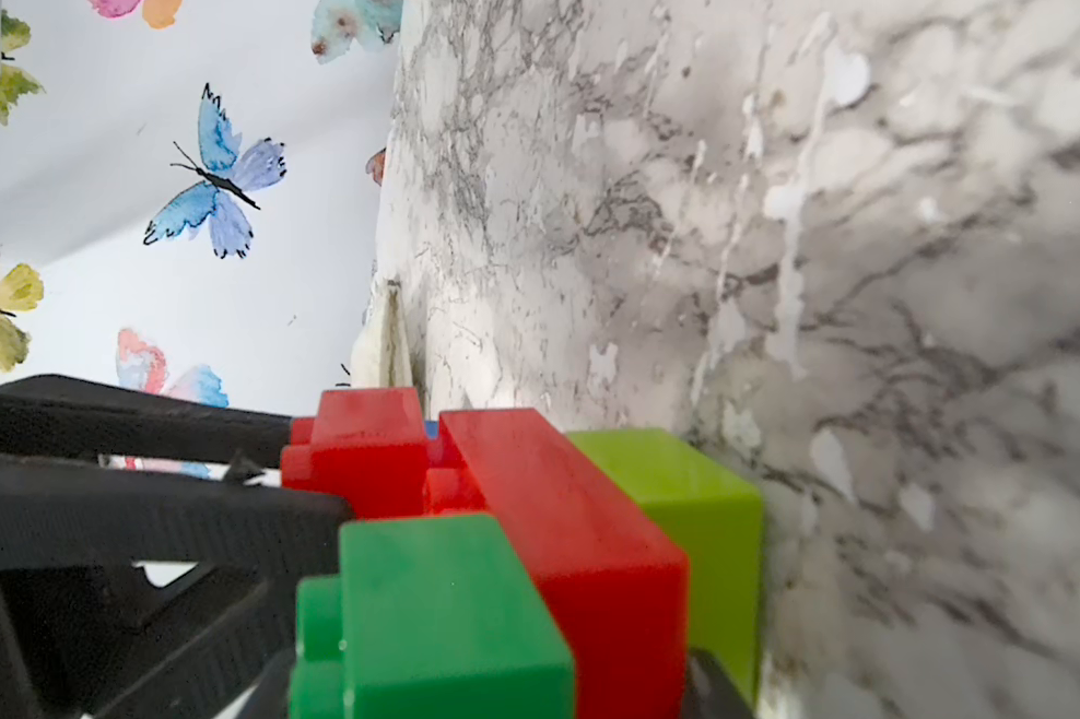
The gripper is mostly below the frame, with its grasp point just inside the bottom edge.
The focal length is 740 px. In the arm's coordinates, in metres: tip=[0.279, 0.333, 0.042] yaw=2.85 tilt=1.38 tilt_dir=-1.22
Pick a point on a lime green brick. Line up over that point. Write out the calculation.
Lime green brick: pixel (692, 496)
Going straight down, the gripper lands at: (745, 698)
Gap right in the picture ≈ 0.013 m (measured in the arm's xy plane; from this camera angle, the point appears left of the landing spot)
Gap up in the picture ≈ 0.024 m
Picture right, in the arm's axes = (cos(yaw), sin(yaw)) = (cos(2.85), sin(2.85)) = (-0.958, 0.287)
Picture up, in the arm's axes = (-sin(yaw), cos(yaw)) = (-0.287, -0.958)
Move = gap right · picture right + gap up · picture up = 0.013 · (-0.958, 0.287) + 0.024 · (-0.287, -0.958) = (-0.019, -0.019) m
Target = tip + move = (0.279, 0.333) + (-0.019, -0.019) = (0.260, 0.314) m
Distance to move = √((-0.019)² + (-0.019)²) = 0.027 m
Lined up already (within 0.02 m)? 0.027 ≥ 0.02, so no
